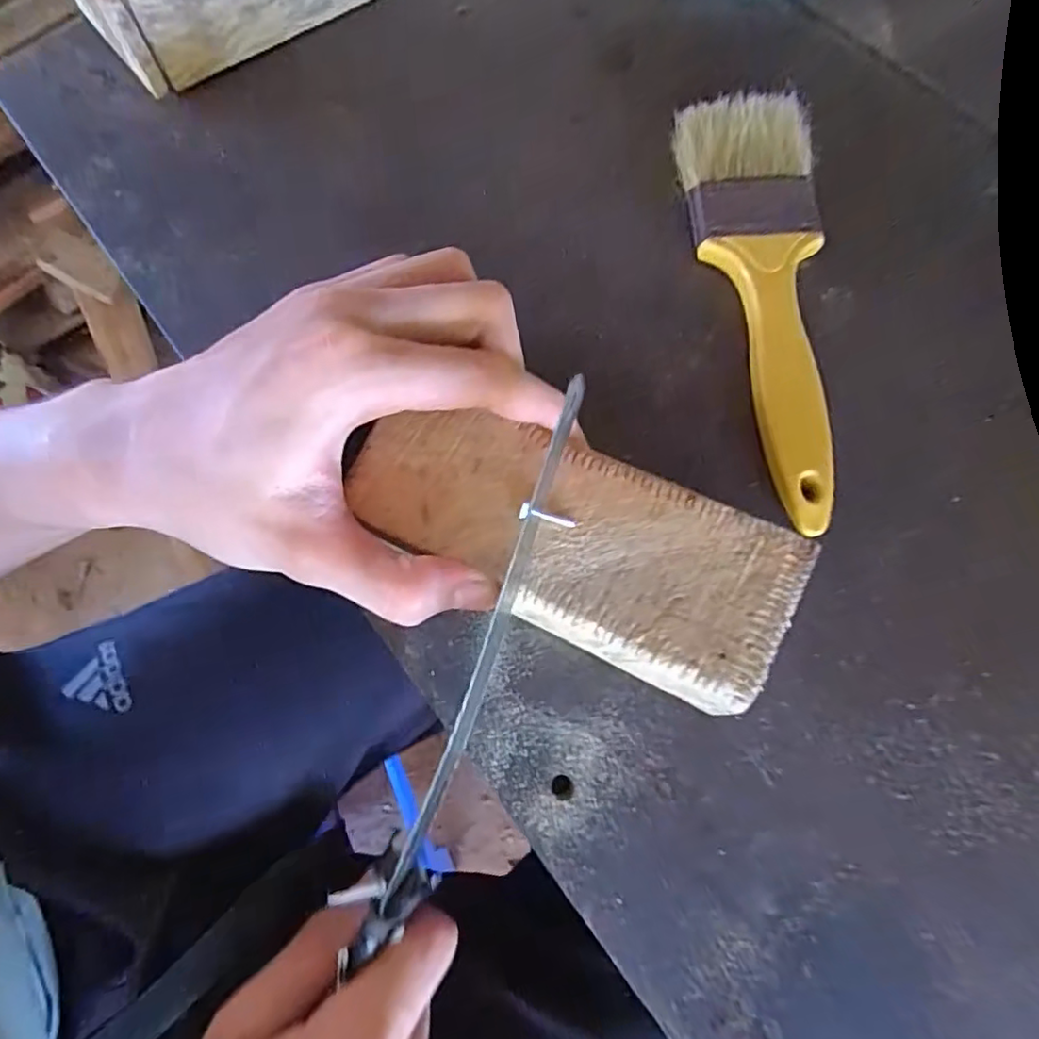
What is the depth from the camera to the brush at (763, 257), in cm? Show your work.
Edges: (741, 91), (796, 531)
Actual size parallel to the image plane: about 16.4 cm
Size in pixels = sqrt((796 - 741)^2 + (531 - 91)^2) = 443 px
Focal length: about 610 px
Depth = focal length * actual size / size in pixels = 610 * 16.4 / 443 = 22.6 cm
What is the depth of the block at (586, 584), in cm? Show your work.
Edges: (353, 452), (784, 639)
Actual size parallel to the image plane: about 15.0 cm
Size in pixels = sqrt((784 - 353)^2 + (639 - 452)^2) = 470 px
Depth = focal length * actual size / size in pixels = 610 * 15.0 / 470 = 19.5 cm
